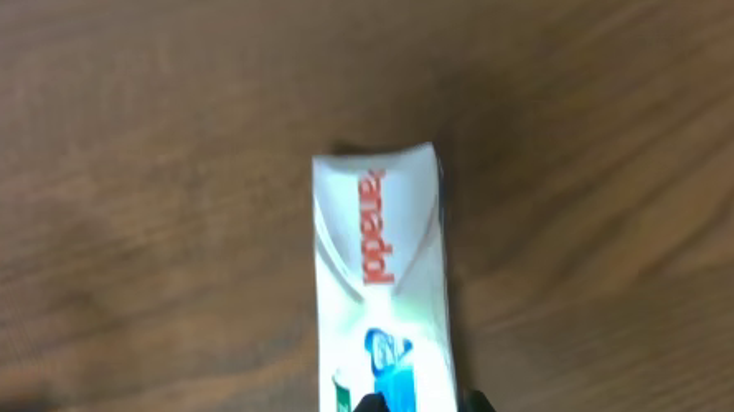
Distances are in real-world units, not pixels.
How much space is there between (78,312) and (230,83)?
12.3cm

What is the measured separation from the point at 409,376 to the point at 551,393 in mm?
63

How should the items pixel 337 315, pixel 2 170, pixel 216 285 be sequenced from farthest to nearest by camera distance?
pixel 2 170 → pixel 216 285 → pixel 337 315

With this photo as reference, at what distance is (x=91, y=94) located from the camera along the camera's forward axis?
27.2 centimetres

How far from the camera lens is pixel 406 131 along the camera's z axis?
24.1cm

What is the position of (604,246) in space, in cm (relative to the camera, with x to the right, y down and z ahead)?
(9.9, 1.7, 21.2)

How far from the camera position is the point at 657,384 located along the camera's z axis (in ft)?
0.642

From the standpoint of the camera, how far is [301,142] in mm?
248

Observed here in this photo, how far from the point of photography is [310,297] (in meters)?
0.229

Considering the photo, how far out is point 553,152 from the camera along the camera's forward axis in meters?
0.226

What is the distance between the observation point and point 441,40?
24.9 cm

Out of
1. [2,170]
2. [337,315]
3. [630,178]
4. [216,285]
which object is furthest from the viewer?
[2,170]

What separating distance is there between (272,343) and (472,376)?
0.084m

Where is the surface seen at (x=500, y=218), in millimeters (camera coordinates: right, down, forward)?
(57, 5, 223)

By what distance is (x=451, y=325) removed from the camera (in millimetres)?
216

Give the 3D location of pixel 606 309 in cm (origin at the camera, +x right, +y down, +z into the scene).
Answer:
(9.7, 4.2, 20.6)

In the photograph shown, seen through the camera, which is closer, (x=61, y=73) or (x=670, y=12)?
(x=670, y=12)

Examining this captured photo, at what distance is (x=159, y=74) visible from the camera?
0.882ft

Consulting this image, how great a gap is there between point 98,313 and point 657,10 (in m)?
0.284

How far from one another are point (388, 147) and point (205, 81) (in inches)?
3.70

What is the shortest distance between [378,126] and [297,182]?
0.144 feet

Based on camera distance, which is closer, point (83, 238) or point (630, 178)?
point (630, 178)

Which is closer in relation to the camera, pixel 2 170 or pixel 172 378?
pixel 172 378
